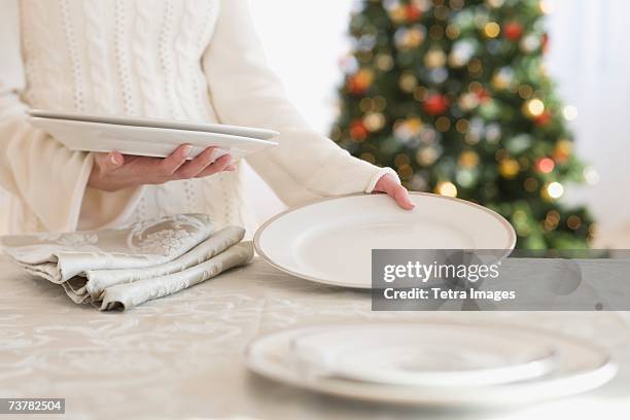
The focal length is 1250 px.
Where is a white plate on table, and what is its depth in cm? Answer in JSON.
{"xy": [543, 387], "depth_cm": 87.3}
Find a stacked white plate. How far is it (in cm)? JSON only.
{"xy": [432, 362], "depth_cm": 94.6}
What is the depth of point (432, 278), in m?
1.37
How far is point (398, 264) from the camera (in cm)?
139.1
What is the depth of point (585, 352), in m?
0.97
